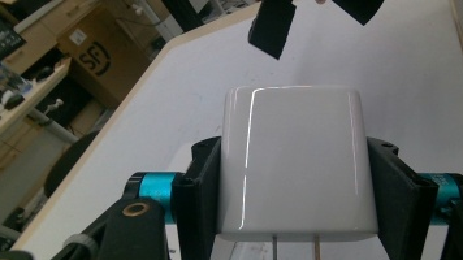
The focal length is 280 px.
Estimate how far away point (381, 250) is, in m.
0.172
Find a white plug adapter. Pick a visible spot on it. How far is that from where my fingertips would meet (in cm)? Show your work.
Where the fingertips would meet: at (290, 174), depth ≈ 11.4 cm
White plug adapter: at (295, 191), depth ≈ 7.5 cm
Ahead = object depth - fingertip depth = 7.5 - 11.4 = -3.9 cm
Right of the fingertips ≈ -0.2 cm
Down from the fingertips ≈ 0.2 cm
Straight-line distance = sqrt(ahead^2 + right^2 + down^2) = sqrt((-3.9)^2 + (-0.2)^2 + 0.2^2) = 3.9 cm
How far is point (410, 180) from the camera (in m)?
0.066
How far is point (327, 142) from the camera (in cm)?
8.0
